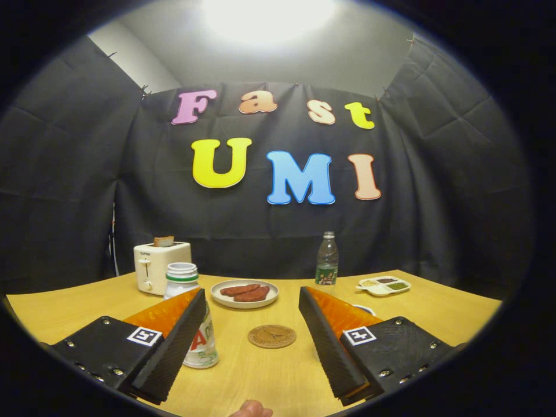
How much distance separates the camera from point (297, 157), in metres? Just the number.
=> 0.955
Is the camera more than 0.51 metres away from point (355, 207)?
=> Yes
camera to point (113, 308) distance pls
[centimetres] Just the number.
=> 23.5
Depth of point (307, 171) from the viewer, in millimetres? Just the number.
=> 947
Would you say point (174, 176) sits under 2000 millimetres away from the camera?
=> Yes
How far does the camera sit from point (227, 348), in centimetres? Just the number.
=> 20.8
